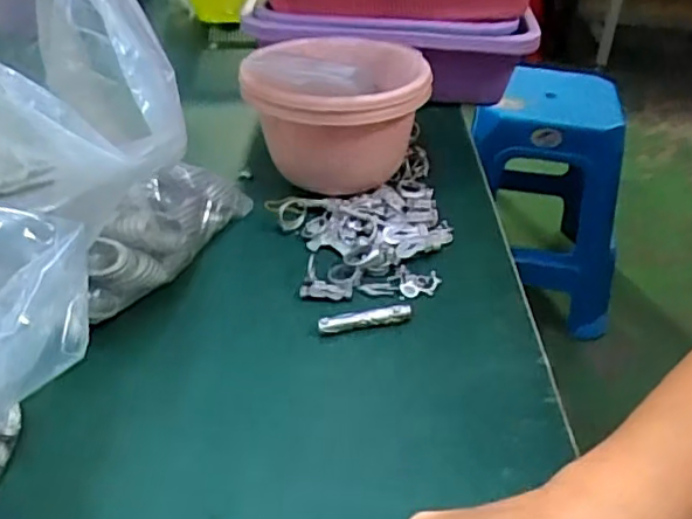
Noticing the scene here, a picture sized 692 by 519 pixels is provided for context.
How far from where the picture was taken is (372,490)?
0.361m

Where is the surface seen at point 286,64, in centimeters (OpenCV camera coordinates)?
(-4.2, -14.4, 50.2)

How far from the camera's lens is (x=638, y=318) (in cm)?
141.3

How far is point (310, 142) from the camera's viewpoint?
524 millimetres

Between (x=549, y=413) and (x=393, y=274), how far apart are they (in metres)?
0.151

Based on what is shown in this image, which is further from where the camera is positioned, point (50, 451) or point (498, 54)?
point (498, 54)

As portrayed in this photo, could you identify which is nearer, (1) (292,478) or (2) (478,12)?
(1) (292,478)

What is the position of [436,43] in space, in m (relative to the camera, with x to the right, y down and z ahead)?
(0.087, -0.207, 0.632)

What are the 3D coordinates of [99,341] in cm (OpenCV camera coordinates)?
(-15.0, 5.0, 45.2)

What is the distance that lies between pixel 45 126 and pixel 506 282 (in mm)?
309

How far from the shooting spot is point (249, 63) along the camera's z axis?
1.704 ft

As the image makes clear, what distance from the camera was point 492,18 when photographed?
63.8 cm

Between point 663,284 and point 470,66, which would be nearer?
point 470,66

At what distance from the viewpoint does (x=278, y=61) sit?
50.9 centimetres

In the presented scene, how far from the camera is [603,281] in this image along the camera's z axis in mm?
1378

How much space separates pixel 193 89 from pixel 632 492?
0.592m

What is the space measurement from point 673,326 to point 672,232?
15.24 inches

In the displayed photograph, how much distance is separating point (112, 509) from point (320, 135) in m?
0.281

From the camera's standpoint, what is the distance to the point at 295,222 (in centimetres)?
54.4

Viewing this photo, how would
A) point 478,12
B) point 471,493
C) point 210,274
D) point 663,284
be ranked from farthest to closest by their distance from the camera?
point 663,284, point 478,12, point 210,274, point 471,493

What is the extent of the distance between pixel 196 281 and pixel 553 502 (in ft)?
0.977

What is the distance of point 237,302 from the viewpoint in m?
0.476

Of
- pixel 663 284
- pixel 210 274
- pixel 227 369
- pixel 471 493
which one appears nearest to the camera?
pixel 471 493
